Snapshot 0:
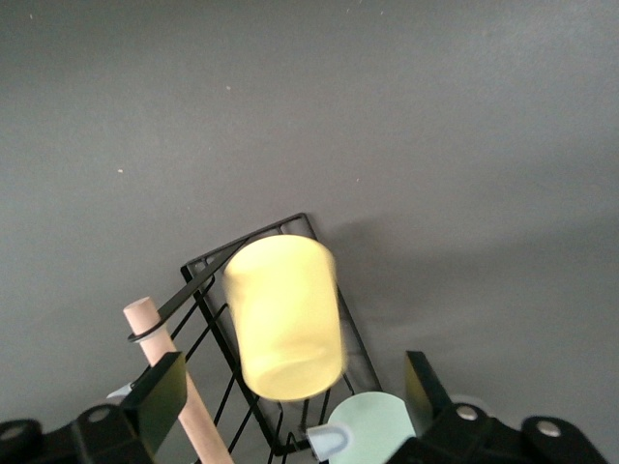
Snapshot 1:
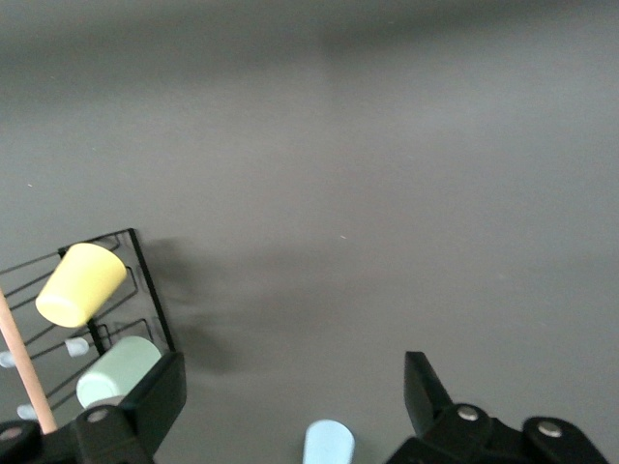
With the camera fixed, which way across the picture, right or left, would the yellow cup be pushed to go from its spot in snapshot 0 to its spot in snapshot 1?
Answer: Left
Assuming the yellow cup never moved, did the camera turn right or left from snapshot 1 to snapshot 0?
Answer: Left
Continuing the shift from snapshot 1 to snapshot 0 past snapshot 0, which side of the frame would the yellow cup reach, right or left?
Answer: Right
